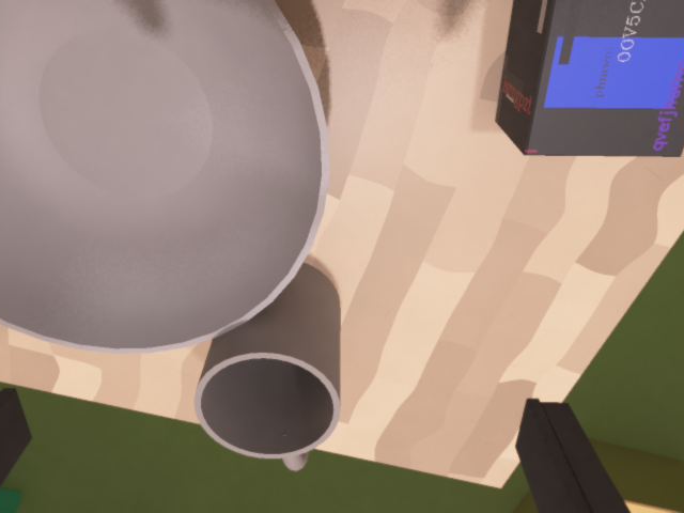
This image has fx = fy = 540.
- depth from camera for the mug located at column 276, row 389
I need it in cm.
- About 30 cm.
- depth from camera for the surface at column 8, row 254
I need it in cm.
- About 26 cm.
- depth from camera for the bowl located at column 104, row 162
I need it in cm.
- About 27 cm.
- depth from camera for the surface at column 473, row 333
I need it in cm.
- About 32 cm.
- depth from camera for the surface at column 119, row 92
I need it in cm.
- About 25 cm.
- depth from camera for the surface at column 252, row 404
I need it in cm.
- About 28 cm.
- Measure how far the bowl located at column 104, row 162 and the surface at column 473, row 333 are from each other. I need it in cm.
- About 22 cm.
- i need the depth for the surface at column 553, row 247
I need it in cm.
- About 29 cm.
